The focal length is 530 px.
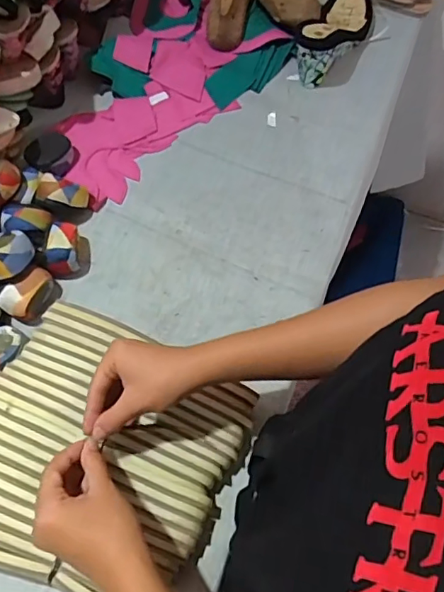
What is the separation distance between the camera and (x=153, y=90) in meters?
0.744

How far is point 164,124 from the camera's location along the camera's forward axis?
2.432 ft

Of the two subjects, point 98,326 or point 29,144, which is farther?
point 29,144

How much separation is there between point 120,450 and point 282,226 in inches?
13.18

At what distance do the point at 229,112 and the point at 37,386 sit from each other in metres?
0.461

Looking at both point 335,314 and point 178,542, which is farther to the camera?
point 178,542

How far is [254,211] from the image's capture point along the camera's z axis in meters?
0.680

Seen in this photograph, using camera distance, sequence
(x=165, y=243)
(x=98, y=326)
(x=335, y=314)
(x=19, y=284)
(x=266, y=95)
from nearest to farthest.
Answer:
(x=335, y=314) → (x=98, y=326) → (x=19, y=284) → (x=165, y=243) → (x=266, y=95)

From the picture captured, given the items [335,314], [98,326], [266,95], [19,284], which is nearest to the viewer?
[335,314]

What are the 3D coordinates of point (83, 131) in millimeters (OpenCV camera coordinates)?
(-199, -238, 751)

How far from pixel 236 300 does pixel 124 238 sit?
170 millimetres

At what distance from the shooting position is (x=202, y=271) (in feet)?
2.130

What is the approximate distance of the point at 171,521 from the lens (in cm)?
48.6

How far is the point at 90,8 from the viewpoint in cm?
73.5

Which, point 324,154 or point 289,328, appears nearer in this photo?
point 289,328

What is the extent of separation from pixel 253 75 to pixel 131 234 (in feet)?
1.049

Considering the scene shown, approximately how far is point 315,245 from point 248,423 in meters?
0.244

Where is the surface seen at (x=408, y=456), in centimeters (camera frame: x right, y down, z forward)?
(7.6, 6.5, 21.8)

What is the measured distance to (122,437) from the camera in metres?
0.502

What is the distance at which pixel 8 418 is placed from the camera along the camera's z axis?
0.501 m

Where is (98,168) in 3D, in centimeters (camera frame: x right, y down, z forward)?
(-16.7, -17.2, 70.7)

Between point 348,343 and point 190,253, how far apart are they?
29.6 centimetres

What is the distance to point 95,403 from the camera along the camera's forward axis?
0.463 m
